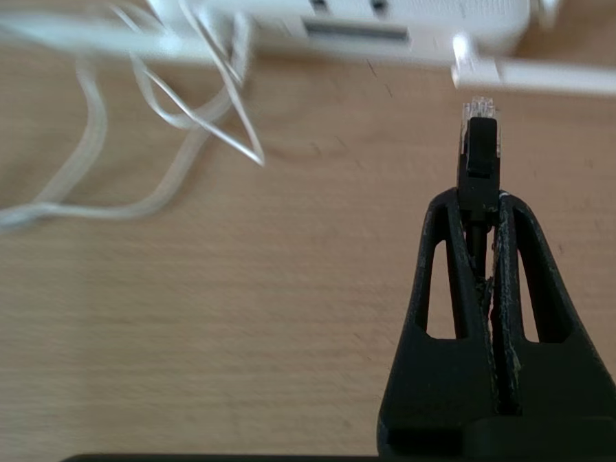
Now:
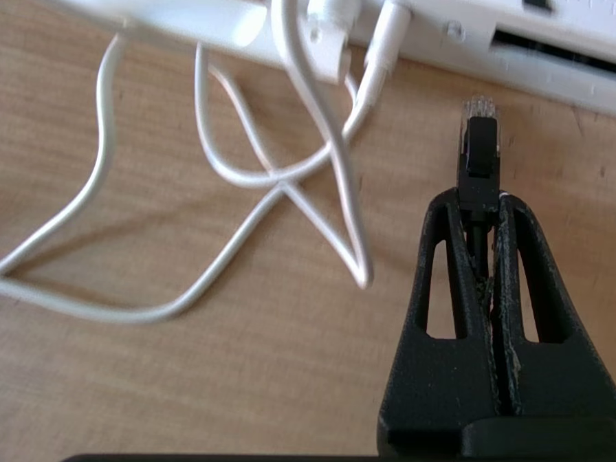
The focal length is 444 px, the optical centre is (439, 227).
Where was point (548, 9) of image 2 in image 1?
[324, 4]
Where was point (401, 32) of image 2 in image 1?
[256, 39]
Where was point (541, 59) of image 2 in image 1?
[335, 36]
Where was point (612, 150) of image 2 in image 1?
[395, 81]
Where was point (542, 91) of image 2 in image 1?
[347, 56]
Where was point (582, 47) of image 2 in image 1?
[351, 24]
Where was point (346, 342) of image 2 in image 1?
[263, 209]
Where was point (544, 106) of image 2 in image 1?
[351, 64]
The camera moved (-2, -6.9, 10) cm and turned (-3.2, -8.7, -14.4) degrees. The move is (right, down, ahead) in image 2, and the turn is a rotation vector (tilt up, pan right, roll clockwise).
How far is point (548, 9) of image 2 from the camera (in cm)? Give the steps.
Match in image 1: (324, 4)
Lens distortion: small
Without the rotation = (324, 4) rotated by (3.2, 8.7, 14.4) degrees = (453, -37)
Shift in x = 453 - 548 = -95 px
Pixels from centre = 453 - 439 = 14 px
Depth = (focal length * move right - pixels from centre * move ahead) / shift = (444 * (-2) - 14 * 10) / (-95) = (-888 - 140) / (-95) = -1028 / (-95) = 10.8 cm
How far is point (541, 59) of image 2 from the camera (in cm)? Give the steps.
Match in image 1: (335, 36)
Lens distortion: small
Without the rotation = (335, 36) rotated by (3.2, 8.7, 14.4) degrees = (456, -3)
Shift in x = 456 - 541 = -85 px
Pixels from centre = 456 - 439 = 17 px
Depth = (focal length * move right - pixels from centre * move ahead) / shift = (444 * (-2) - 17 * 10) / (-85) = (-888 - 170) / (-85) = -1058 / (-85) = 12.4 cm
